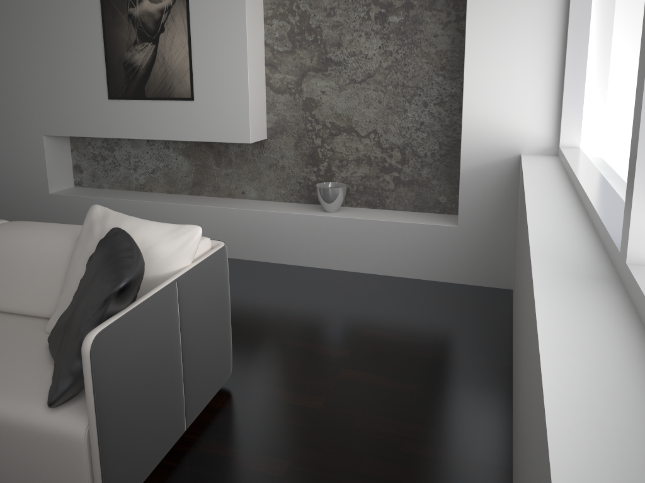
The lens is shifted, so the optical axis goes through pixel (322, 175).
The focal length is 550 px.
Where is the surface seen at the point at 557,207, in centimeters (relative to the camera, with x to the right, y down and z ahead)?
(88, 12, 208)

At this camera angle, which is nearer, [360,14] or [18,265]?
[18,265]

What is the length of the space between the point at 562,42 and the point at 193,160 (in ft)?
9.12

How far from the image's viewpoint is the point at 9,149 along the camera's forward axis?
183 inches

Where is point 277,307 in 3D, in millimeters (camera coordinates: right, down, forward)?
(-266, 786, 3280)

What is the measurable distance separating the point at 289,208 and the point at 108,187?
1735 millimetres

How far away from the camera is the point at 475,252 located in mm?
3548

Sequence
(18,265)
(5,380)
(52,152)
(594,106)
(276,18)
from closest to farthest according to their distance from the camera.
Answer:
(5,380) → (18,265) → (594,106) → (276,18) → (52,152)

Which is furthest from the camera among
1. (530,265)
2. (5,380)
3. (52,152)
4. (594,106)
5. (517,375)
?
(52,152)

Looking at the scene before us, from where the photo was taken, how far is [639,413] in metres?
0.85

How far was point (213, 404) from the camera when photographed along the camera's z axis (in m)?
2.35

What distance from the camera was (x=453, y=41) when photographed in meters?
3.62

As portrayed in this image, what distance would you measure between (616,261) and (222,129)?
2.98 metres

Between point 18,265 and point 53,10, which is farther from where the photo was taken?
point 53,10

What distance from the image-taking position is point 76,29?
421 cm

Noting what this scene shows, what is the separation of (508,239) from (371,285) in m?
0.91

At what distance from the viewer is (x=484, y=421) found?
7.28 feet

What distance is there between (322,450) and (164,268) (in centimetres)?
90

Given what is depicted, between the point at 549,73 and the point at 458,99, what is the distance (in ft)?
2.05

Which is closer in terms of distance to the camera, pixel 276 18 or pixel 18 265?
pixel 18 265

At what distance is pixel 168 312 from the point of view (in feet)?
6.31

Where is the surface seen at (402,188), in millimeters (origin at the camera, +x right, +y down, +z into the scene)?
(566, 94, 3911)

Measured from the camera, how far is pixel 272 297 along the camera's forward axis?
343cm
